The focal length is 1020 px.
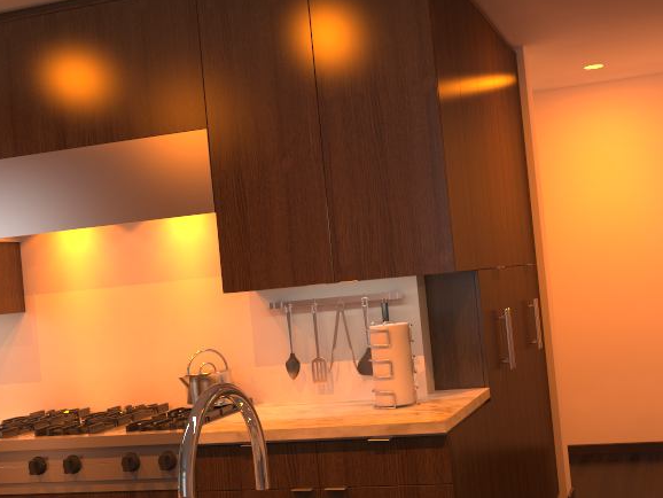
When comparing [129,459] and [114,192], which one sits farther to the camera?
[114,192]

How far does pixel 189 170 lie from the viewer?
12.6 feet

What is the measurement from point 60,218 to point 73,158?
0.79 feet

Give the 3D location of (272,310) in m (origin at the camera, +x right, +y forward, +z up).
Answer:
(-0.24, 4.07, -0.25)

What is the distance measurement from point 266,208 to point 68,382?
1303 millimetres

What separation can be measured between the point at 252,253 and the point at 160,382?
2.71ft

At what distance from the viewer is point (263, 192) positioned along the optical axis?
376 centimetres

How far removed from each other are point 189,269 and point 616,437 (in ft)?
13.2

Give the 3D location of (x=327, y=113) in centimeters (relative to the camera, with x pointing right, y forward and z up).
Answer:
(-1, 368, 49)

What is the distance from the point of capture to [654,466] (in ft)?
21.4

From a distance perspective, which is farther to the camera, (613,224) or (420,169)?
(613,224)

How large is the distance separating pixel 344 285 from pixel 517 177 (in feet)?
5.39

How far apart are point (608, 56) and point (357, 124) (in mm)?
3103

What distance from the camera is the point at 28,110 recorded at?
408 cm

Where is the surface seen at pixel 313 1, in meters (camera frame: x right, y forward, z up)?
(-0.06, 3.70, 0.90)

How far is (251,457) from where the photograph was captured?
11.2ft

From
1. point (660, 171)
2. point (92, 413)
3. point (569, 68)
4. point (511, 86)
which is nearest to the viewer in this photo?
point (92, 413)

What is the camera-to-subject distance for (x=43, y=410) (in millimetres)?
4394

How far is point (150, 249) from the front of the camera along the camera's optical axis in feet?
13.9

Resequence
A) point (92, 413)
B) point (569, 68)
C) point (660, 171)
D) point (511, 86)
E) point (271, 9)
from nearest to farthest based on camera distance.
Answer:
point (271, 9)
point (92, 413)
point (511, 86)
point (569, 68)
point (660, 171)

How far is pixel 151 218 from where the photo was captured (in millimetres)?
3900

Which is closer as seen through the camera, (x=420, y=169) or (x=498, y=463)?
(x=420, y=169)

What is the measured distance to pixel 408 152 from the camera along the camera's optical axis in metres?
3.58
